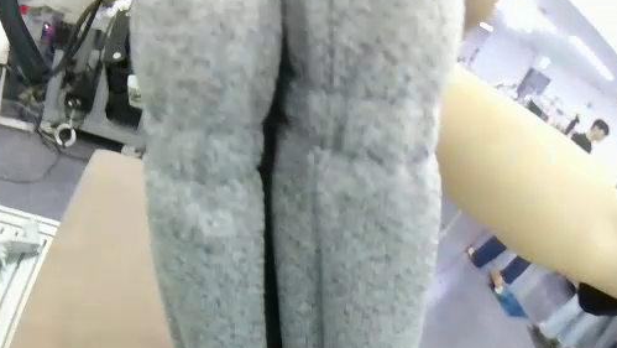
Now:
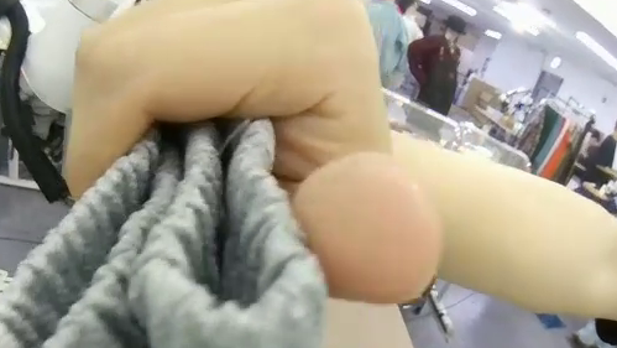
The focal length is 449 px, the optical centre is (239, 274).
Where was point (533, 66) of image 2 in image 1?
[522, 62]
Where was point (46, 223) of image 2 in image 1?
[23, 162]
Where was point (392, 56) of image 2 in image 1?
hidden
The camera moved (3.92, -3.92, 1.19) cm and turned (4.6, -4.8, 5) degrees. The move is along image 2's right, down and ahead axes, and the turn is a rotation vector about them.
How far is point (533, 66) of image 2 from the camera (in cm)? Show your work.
Same point in image 1: (522, 62)
Lens distortion: too large to triangulate
Depth: about 470.8 cm
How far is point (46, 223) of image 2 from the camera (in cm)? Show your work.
Same point in image 1: (23, 162)
Lens distortion: too large to triangulate
Depth: about 214.6 cm
